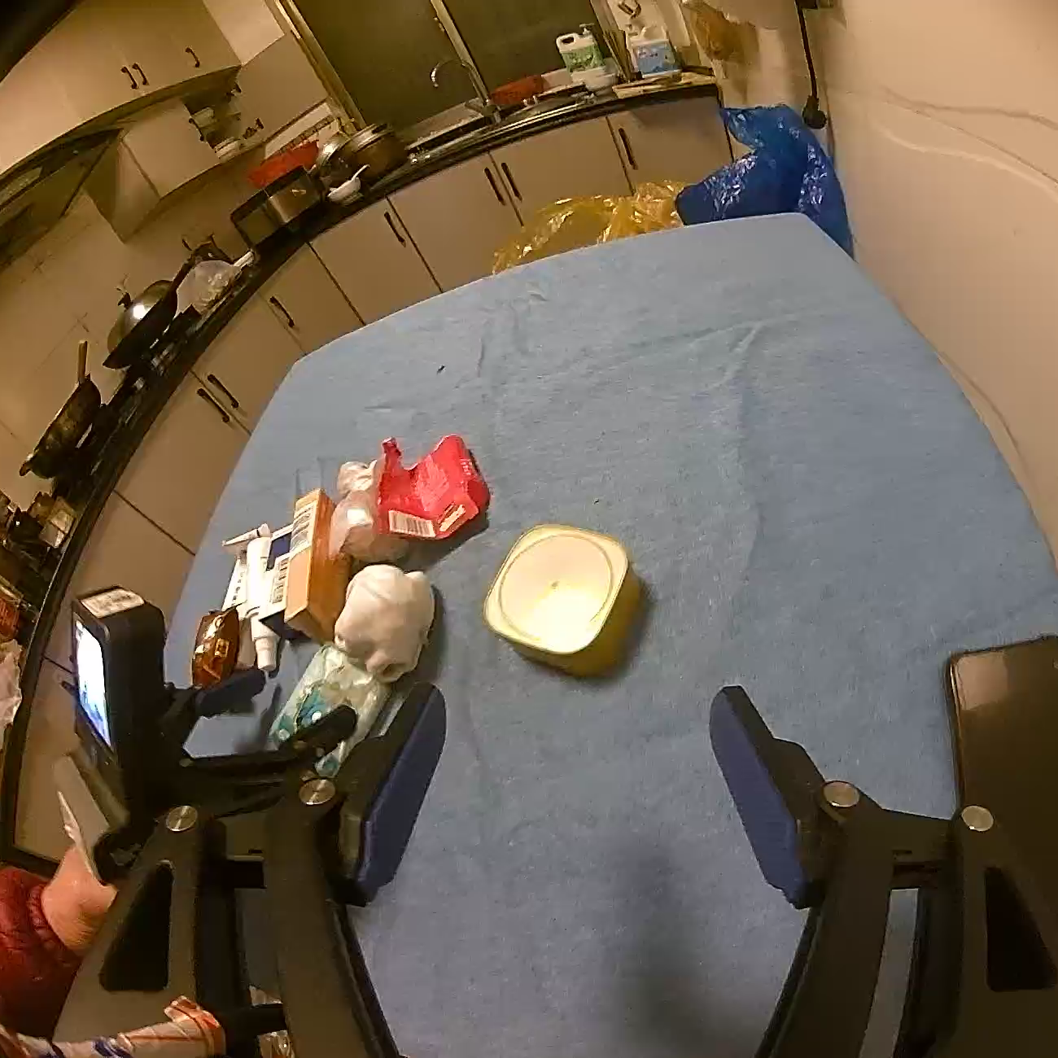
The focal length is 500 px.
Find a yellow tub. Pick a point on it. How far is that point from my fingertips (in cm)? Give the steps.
Where the fingertips would meet: at (578, 700), depth ≈ 12.9 cm
Yellow tub: at (562, 599), depth ≈ 23.5 cm
Ahead = object depth − fingertip depth = 23.5 − 12.9 = 10.6 cm
Right of the fingertips ≈ -0.6 cm
Down from the fingertips ≈ -1.9 cm
Total distance = √(ahead² + right² + down²) = √(10.6² + (-0.6)² + (-1.9)²) = 10.8 cm
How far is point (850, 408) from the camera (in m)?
0.277
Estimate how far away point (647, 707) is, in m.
0.226
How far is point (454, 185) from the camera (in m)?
1.215
